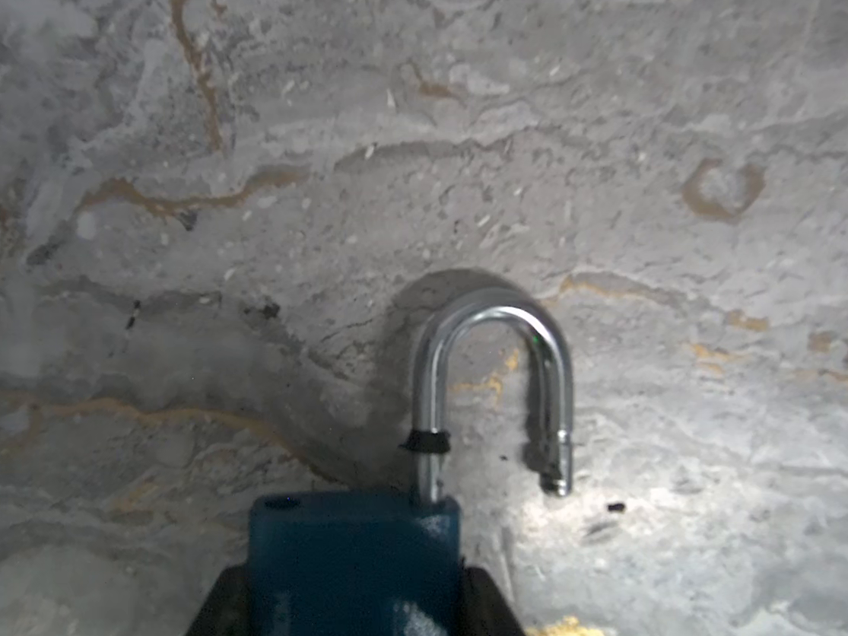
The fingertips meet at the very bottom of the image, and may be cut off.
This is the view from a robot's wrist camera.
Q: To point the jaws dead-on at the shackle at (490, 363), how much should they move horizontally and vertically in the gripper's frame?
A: Right 27 mm and up 34 mm
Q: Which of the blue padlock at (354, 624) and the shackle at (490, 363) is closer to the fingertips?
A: The blue padlock
